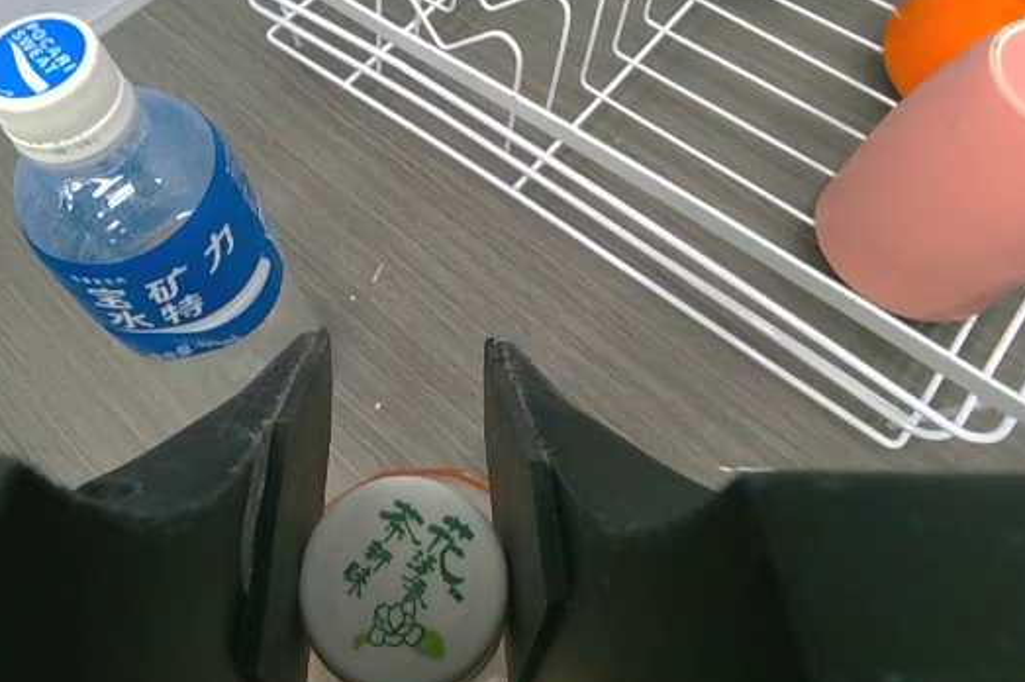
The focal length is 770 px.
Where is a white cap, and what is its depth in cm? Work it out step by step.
Position in the image: (49, 83)
Edge pixels: (1, 125), (104, 51)
Span in the image = √((104 − 1)² + (125 − 51)²) = 127 px
Actual span ≈ 2.9 cm
Depth = focal length × actual span / span in the image = 770 × 2.9 / 127 = 17.6 cm
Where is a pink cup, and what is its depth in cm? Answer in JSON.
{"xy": [933, 220], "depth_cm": 27.9}
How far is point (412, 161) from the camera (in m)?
0.403
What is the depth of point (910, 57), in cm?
37.1
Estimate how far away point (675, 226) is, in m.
0.367
